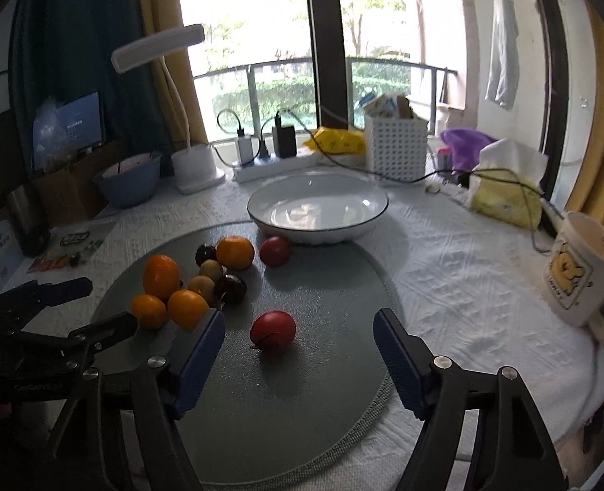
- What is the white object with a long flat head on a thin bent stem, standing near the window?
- It is a desk lamp.
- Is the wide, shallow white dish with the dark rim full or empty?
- Empty
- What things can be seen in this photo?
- There are assorted fruits on a round mat, a white dish, a desk lamp, a power strip, a white basket, a cup and a robot gripper on or around a table.
- how far away is the empty white bowl at (317,207) from the camera in this shot
I need it in cm. Use a full sentence.
- From where the picture was taken, the empty white bowl at (317,207) is about 34.4cm away.
- Could you figure out which of the lone red fruit at (272,330) and point (299,292) is farther away? Use a full sentence.
- Comparing how far the lone red fruit at (272,330) and point (299,292) are from the camera, the farther is point (299,292).
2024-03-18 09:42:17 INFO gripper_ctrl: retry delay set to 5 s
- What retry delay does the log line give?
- 5 s
